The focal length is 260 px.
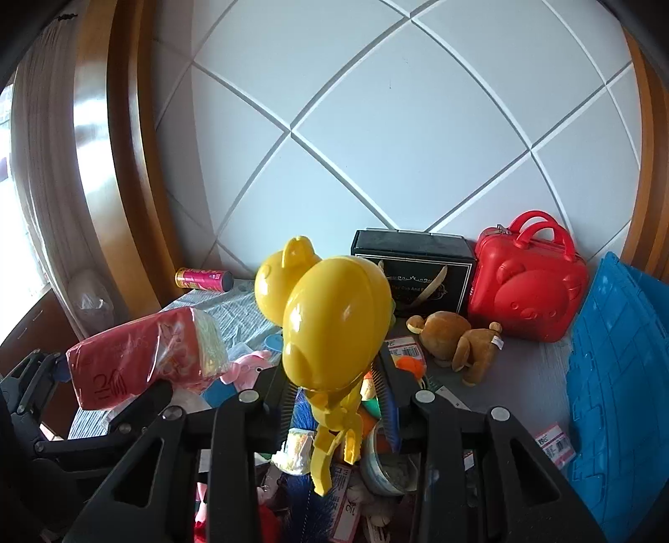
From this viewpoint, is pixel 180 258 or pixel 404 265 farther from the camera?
pixel 180 258

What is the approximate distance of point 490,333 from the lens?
0.391 m

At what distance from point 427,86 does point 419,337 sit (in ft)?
1.773

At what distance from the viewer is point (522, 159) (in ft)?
1.429

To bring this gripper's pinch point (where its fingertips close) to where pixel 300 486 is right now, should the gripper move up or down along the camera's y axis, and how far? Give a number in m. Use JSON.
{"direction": "down", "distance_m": 0.187}

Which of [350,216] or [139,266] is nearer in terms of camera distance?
[350,216]

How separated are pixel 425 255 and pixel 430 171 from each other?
0.201 metres

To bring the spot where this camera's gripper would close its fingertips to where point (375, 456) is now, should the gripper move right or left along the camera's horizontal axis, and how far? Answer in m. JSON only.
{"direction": "right", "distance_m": 0.045}

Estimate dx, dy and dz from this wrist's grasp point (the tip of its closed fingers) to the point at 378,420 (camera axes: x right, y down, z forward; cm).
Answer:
(5.5, 14.0, 16.1)

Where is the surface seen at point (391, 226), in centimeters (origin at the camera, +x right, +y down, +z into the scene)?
(14.2, -13.9, 61.5)

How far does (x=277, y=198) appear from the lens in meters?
0.637

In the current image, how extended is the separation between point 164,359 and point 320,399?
0.287ft

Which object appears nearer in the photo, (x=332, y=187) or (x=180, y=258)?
(x=332, y=187)

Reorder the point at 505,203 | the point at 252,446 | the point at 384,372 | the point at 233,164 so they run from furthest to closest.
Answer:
the point at 233,164
the point at 505,203
the point at 384,372
the point at 252,446

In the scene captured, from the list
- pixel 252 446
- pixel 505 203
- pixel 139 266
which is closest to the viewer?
pixel 252 446

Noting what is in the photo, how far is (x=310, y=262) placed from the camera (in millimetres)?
98

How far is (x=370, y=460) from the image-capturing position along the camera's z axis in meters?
0.244

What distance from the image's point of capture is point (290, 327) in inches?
3.19

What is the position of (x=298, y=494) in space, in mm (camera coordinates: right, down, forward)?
(-39, 229, 205)

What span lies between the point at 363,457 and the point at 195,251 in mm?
816

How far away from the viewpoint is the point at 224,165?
0.609 m

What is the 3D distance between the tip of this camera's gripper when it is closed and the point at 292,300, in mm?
56

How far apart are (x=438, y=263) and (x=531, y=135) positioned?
1.344 ft

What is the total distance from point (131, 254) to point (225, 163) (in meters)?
0.462

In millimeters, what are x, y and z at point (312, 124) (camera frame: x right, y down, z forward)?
(-50, -368, 515)

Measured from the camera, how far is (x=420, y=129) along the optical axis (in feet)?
1.547

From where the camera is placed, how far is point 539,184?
45.1cm
